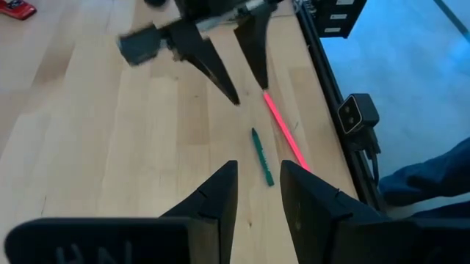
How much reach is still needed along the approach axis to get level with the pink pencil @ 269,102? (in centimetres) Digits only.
27.6

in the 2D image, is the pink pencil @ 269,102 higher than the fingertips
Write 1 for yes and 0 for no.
1

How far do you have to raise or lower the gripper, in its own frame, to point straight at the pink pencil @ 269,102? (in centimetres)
2.5 down

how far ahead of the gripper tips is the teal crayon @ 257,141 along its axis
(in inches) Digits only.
8.8

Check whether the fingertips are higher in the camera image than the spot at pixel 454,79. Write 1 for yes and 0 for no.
0

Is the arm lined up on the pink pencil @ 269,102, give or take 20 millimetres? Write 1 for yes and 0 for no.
0

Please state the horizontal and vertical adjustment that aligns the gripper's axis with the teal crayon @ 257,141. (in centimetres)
1.8 to the right / 7.2 down

